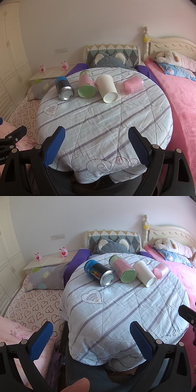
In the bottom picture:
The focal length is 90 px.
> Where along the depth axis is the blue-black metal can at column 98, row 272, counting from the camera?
about 12 inches
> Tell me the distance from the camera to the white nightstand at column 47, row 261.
about 47 inches
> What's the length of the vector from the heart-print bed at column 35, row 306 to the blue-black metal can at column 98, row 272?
about 34 inches
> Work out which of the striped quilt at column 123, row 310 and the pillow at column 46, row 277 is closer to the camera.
the striped quilt
